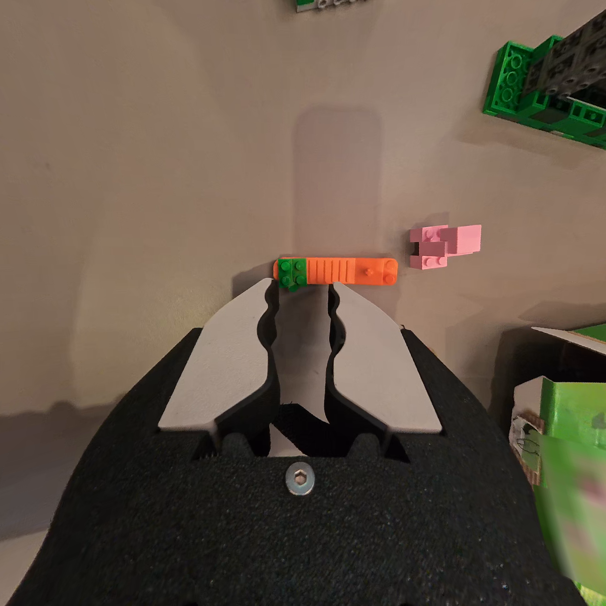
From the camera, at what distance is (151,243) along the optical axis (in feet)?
0.45

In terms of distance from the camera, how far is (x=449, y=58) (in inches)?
5.49

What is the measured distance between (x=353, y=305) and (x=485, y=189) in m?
0.13

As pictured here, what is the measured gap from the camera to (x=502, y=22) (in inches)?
5.48

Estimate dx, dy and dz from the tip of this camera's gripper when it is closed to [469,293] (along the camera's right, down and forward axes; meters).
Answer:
(0.113, 0.003, 0.029)

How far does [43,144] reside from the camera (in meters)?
0.12

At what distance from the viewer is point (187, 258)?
0.462ft

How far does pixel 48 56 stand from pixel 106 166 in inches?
1.87

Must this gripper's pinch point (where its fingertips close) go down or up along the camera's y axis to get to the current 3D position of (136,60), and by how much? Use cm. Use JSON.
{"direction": "up", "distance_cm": 10.4}

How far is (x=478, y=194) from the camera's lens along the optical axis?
0.520 ft

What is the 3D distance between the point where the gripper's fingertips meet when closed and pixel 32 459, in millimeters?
190

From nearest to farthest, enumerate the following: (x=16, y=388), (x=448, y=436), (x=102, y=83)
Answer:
(x=448, y=436)
(x=102, y=83)
(x=16, y=388)

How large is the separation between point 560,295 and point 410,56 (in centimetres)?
18.7

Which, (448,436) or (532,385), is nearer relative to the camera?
(448,436)

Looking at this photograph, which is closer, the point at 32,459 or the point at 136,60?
the point at 136,60

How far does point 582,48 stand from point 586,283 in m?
0.15

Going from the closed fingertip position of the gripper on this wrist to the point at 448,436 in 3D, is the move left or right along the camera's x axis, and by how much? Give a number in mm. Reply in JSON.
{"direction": "right", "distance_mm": 35}

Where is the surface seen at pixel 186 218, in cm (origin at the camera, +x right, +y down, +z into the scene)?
(-6.3, -4.5, 13.7)

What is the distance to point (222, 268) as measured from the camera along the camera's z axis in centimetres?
14.5

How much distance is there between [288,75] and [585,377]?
28.0 cm

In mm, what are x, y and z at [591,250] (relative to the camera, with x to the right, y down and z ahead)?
(204, -37, 179)

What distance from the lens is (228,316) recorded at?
3.89 inches

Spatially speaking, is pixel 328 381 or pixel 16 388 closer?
pixel 328 381

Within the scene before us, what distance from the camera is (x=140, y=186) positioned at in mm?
130

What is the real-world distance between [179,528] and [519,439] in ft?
0.68

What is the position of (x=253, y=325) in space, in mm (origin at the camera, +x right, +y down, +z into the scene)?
(-18, 8, 94)

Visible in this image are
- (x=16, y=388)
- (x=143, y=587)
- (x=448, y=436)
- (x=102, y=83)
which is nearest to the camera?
(x=143, y=587)
